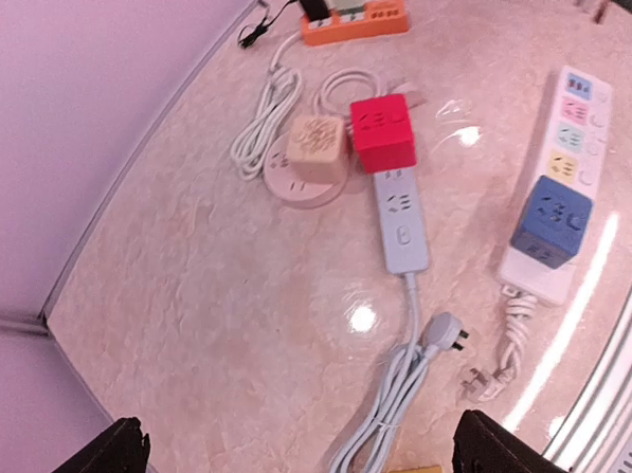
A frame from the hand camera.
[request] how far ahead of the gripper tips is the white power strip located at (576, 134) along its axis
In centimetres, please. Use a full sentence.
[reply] Ignoring sideways offset, the white power strip located at (576, 134) is ahead of the fingertips along the approach axis by 28.8 centimetres.
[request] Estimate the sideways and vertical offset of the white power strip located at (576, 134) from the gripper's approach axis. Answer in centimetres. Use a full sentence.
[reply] To center the white power strip located at (576, 134) on the tool axis, the gripper moves 32.0 centimetres right and 6.6 centimetres up.
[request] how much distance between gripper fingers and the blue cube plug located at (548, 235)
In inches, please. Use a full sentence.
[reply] The Euclidean distance from the gripper fingertips to the blue cube plug located at (548, 235) is 11.3 inches.
